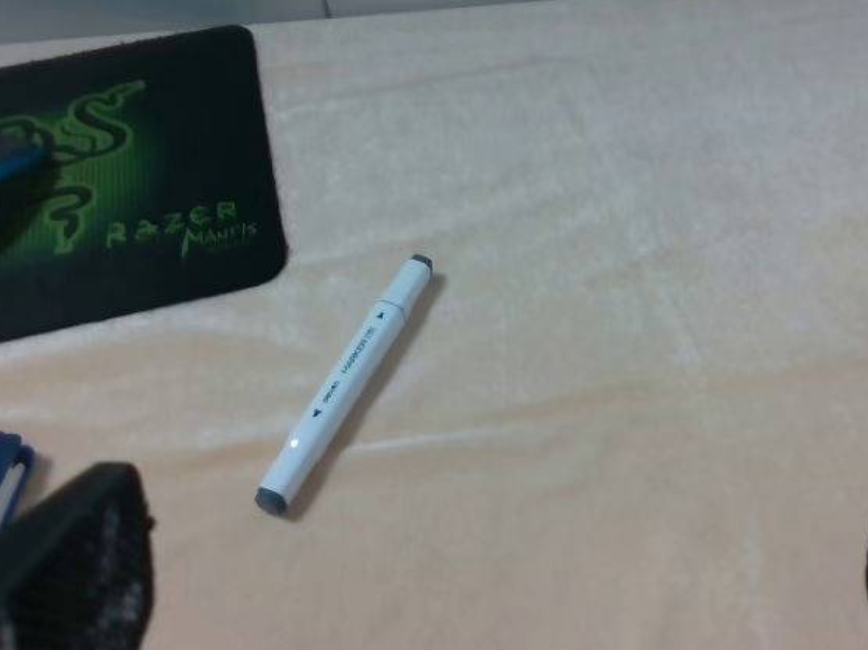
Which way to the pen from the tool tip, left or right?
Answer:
To bring the tool in line with the pen, nudge it left.
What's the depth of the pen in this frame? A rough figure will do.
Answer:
The pen lies at roughly 41cm from the camera.
